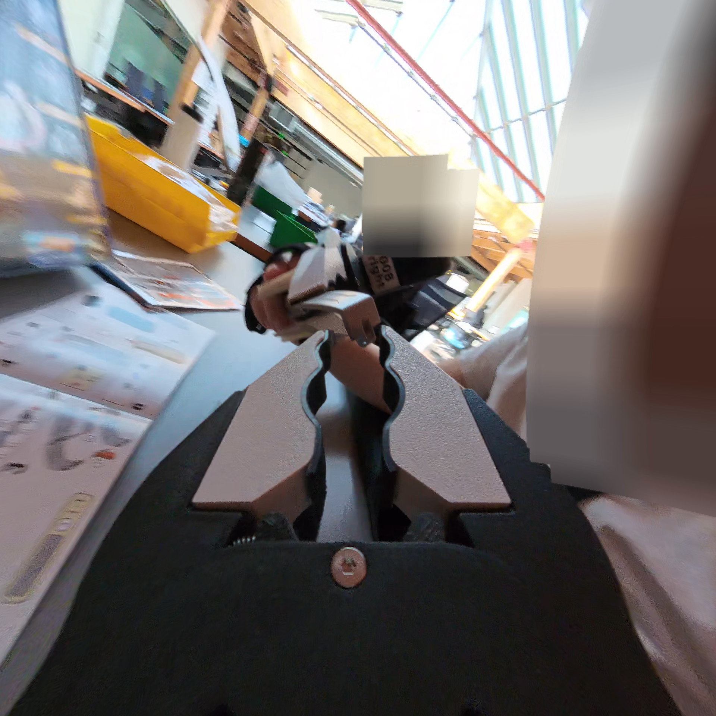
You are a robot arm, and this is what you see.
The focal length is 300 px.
Along the camera's viewing axis, the tall box @ (42, 155) is twenty-five centimetres out.
Measured from the camera, the spot at pixel (96, 43) is four hundred fifty-nine centimetres away.
Judging by eye, the spot at pixel (30, 346) is twenty-two centimetres from the camera.
